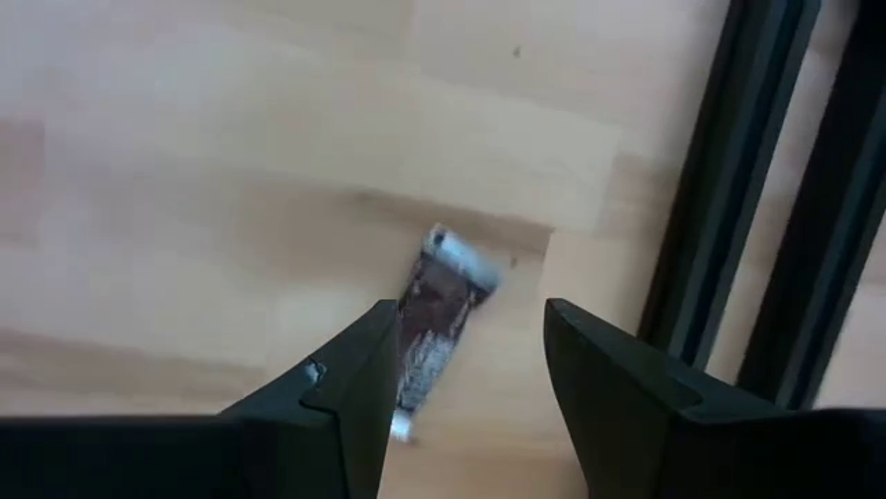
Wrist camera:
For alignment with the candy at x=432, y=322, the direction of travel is left.
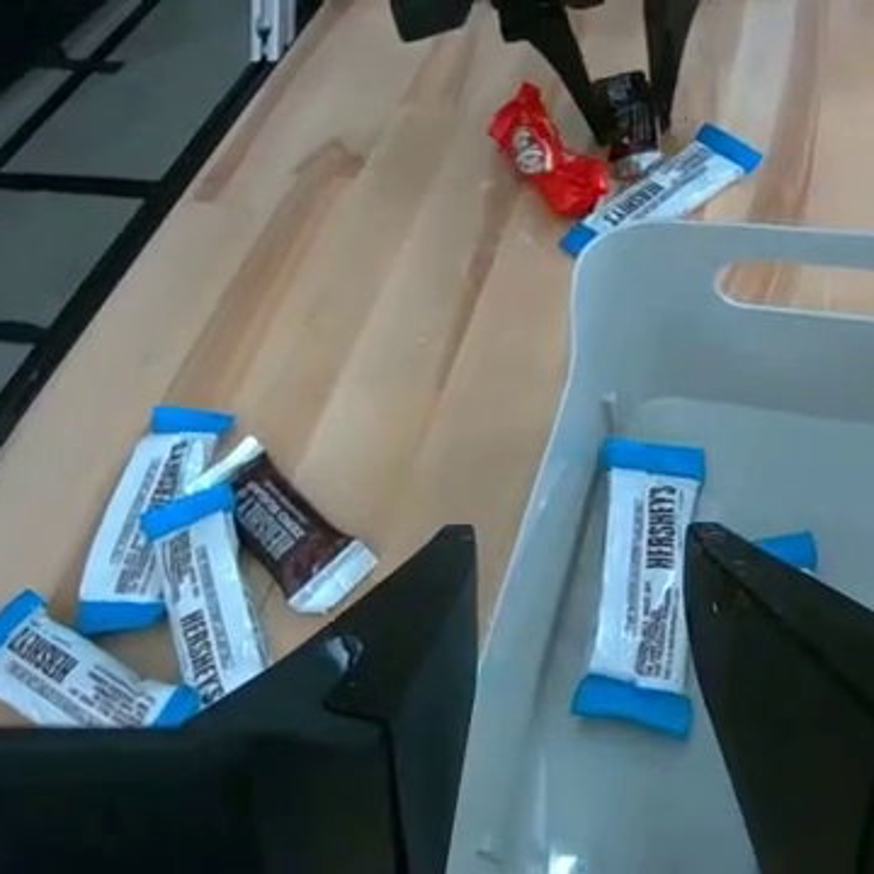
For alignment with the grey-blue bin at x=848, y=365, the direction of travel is right.
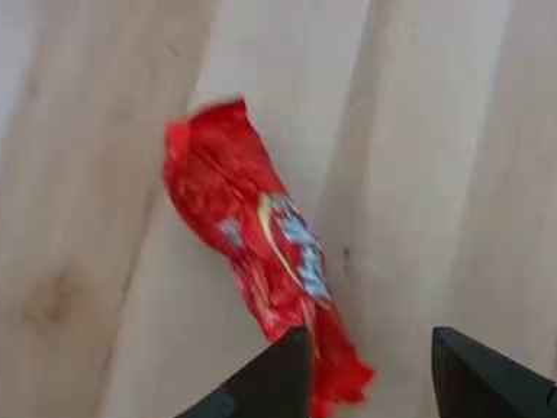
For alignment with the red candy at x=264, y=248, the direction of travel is left.
